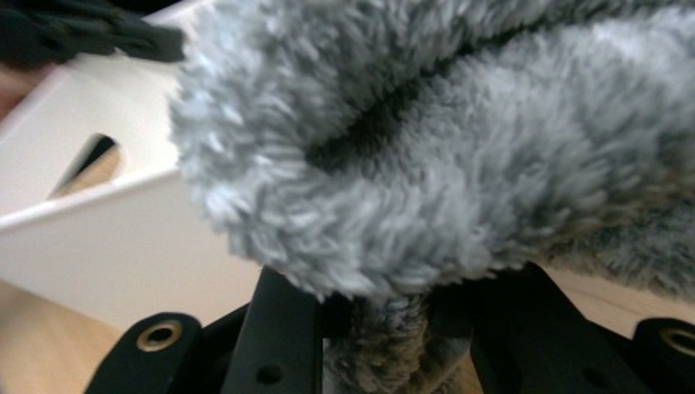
<question>Tell me the distance from the viewpoint to the point at x=522, y=309. (Unit: m) Just the number.</question>
<answer>0.063</answer>
<question>Is it the point at x=79, y=18 or the grey fleecy cloth at x=425, y=148 that's closer to the camera?</question>
<answer>grey fleecy cloth at x=425, y=148</answer>
<question>Which is closest to the camera between the point at x=438, y=135 and the point at x=46, y=23?</question>
<answer>point at x=438, y=135</answer>
<question>Range to the point at x=461, y=348 in m? Just the number.</question>
<answer>0.088</answer>
<question>Say the depth of the point at x=440, y=335. (Unit: m) Just the number.</question>
<answer>0.079</answer>
